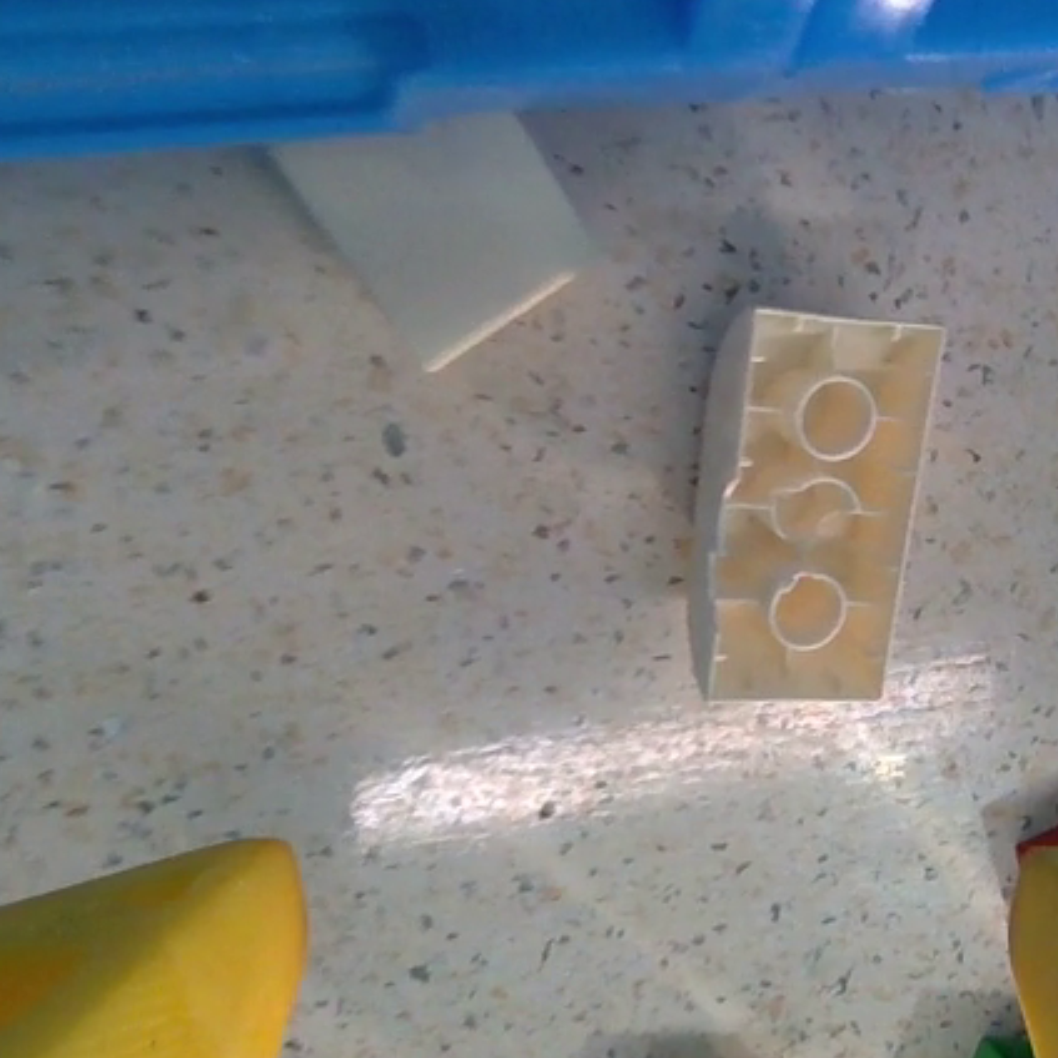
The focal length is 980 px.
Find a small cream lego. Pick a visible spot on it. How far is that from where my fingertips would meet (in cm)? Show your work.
Where the fingertips would meet: at (654, 897), depth ≈ 9.3 cm
Small cream lego: at (437, 228), depth ≈ 13.8 cm
Forward = object depth - fingertip depth = 13.8 - 9.3 = 4.5 cm
Right of the fingertips ≈ -3.0 cm
Down from the fingertips ≈ -7.9 cm
Straight-line distance = sqrt(forward^2 + right^2 + down^2) = sqrt(4.5^2 + (-3.0)^2 + (-7.9)^2) = 9.6 cm
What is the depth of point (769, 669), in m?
0.16
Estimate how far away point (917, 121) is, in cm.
16.4
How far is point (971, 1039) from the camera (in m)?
0.23
